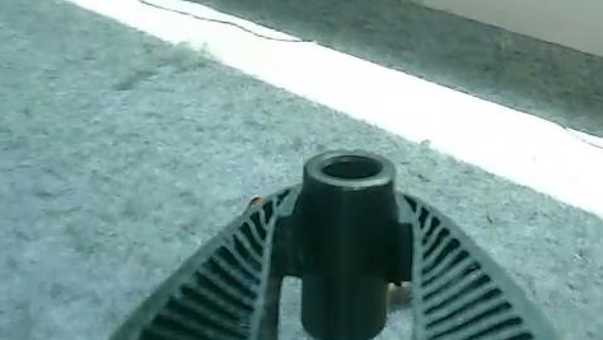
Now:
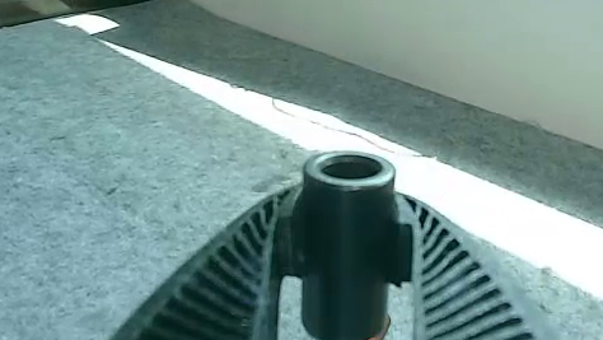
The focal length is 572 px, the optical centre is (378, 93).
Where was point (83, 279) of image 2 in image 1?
out of view
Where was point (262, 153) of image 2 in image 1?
[125, 49]
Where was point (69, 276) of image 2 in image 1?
out of view
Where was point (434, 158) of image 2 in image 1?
[314, 42]
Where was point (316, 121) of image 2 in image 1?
[185, 12]
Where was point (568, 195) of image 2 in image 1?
[448, 69]
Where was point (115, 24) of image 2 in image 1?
out of view
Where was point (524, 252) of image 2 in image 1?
[405, 127]
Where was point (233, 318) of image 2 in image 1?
on the gripper
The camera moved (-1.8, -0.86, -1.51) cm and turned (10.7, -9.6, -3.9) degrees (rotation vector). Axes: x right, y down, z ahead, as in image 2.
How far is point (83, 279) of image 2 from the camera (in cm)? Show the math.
Same point in image 1: out of view, so can't triangulate
Depth by eye ~ 30.2 cm
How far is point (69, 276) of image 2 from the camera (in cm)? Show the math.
Same point in image 1: out of view, so can't triangulate
Depth by eye ~ 30.3 cm
